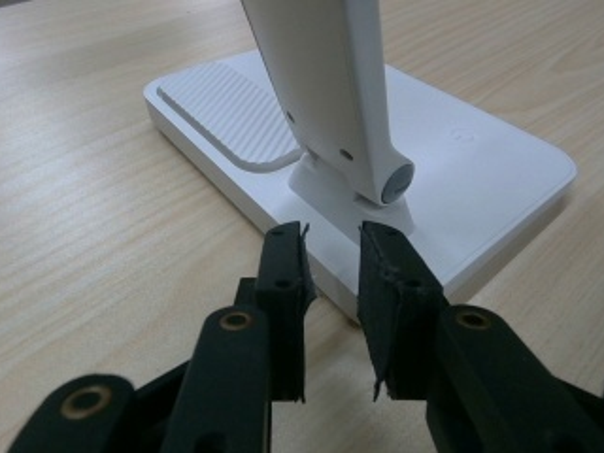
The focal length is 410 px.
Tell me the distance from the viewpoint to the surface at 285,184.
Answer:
approximately 15.3 centimeters
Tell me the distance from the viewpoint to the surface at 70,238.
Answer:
approximately 15.9 centimeters
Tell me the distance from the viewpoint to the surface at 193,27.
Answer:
approximately 29.3 centimeters
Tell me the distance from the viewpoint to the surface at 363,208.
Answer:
approximately 11.5 centimeters
